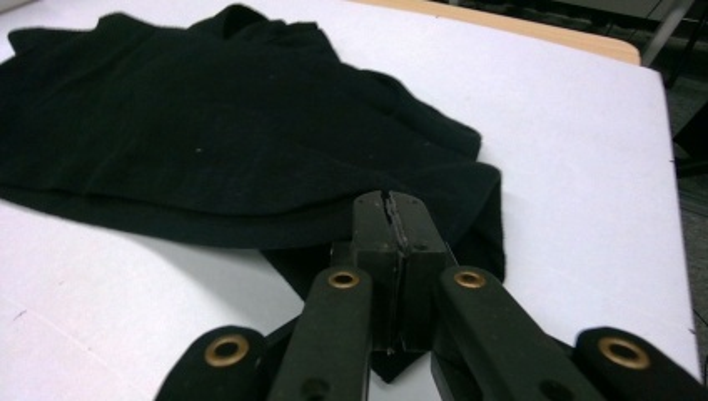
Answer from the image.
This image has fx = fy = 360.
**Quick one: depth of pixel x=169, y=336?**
16.1 cm

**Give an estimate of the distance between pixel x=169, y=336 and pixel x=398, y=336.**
12.4 cm

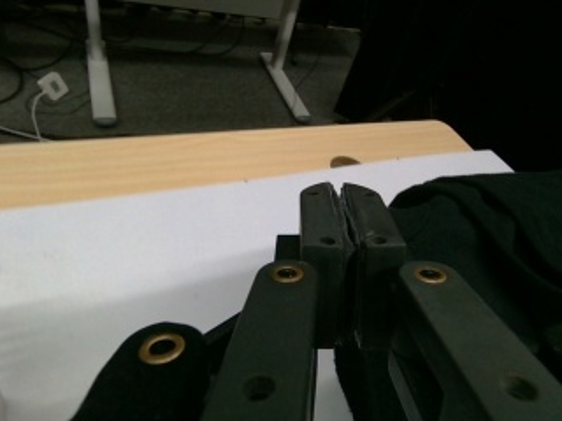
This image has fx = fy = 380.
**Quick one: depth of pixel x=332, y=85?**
188.9 cm

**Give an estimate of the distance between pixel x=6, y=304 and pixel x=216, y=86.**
148.5 cm

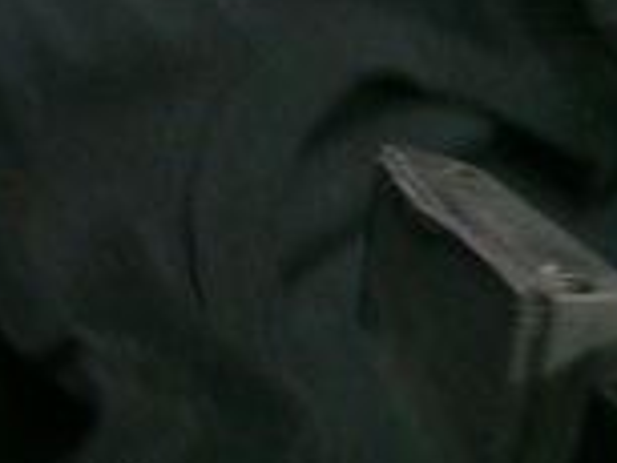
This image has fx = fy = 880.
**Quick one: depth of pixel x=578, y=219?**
21.8 cm

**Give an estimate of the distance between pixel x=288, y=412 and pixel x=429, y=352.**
4.2 cm

